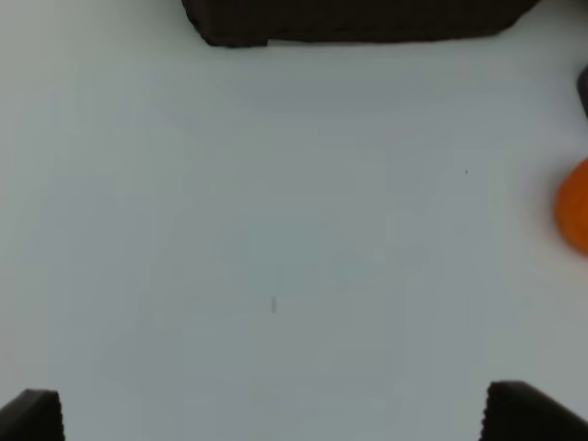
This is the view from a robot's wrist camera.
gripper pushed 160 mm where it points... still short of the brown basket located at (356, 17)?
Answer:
yep
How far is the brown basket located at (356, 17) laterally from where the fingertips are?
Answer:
68 mm right
